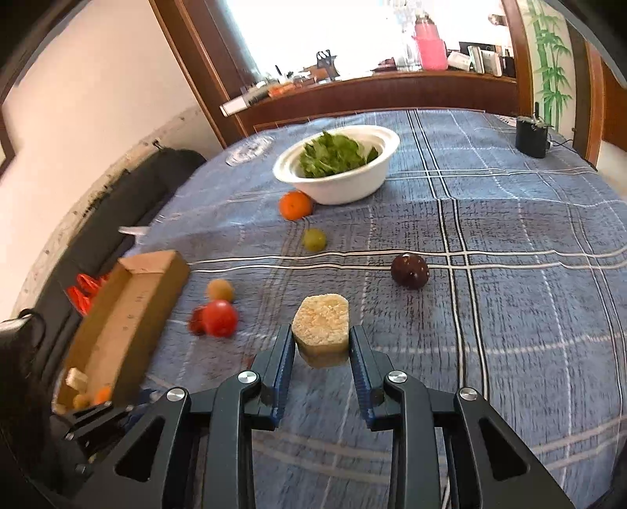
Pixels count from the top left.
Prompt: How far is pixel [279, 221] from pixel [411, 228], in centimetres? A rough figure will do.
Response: around 15 centimetres

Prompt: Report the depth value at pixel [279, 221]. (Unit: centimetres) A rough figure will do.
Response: around 27 centimetres

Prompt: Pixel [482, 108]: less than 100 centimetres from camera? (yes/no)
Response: yes

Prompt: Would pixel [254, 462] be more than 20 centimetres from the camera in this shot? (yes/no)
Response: no

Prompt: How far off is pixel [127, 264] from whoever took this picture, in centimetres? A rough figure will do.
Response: around 32 centimetres

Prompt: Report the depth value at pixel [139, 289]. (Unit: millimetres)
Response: around 299 millimetres

